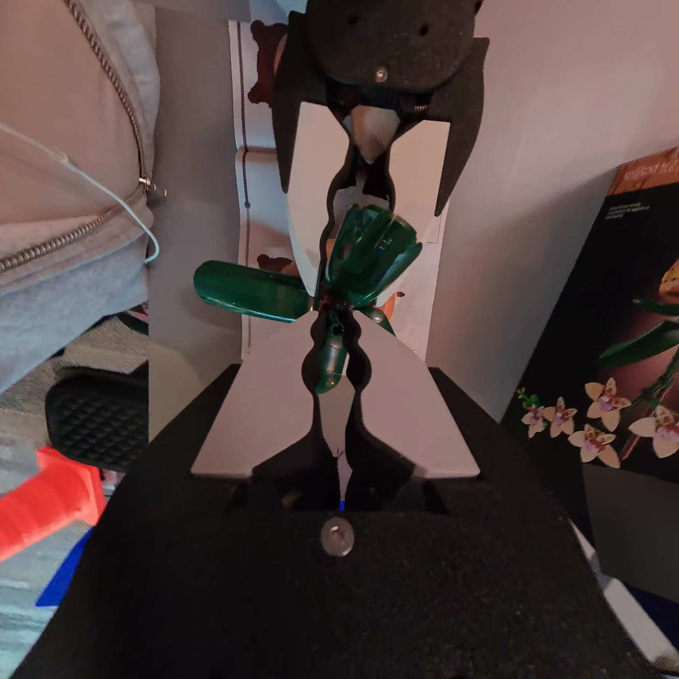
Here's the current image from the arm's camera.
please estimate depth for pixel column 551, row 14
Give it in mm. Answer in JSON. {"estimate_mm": 204}
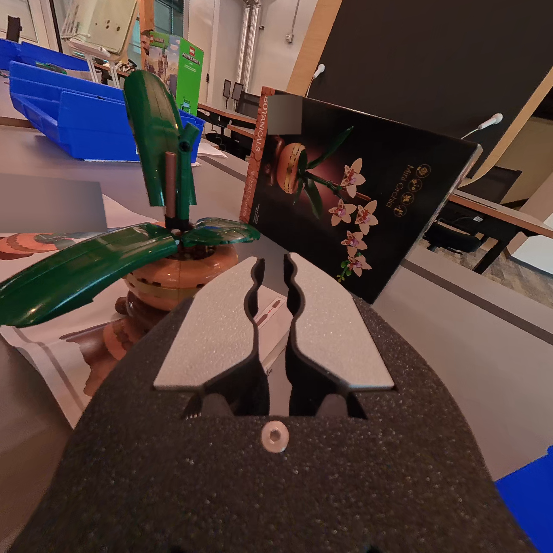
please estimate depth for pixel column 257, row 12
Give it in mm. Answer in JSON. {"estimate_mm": 4395}
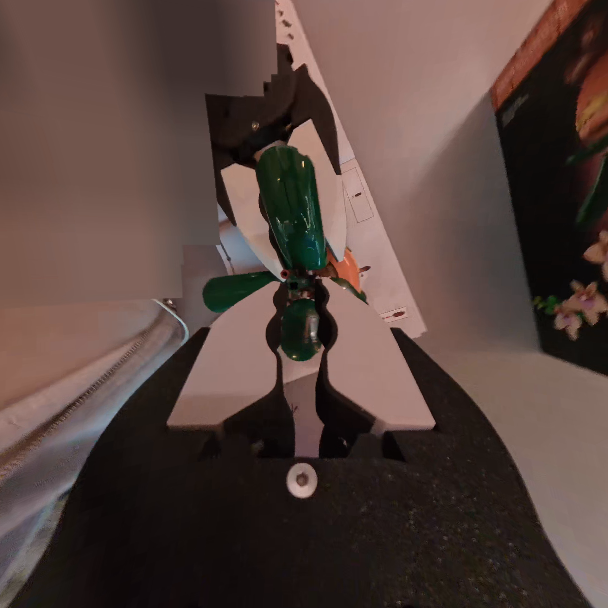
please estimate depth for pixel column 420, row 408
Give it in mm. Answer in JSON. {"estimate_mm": 67}
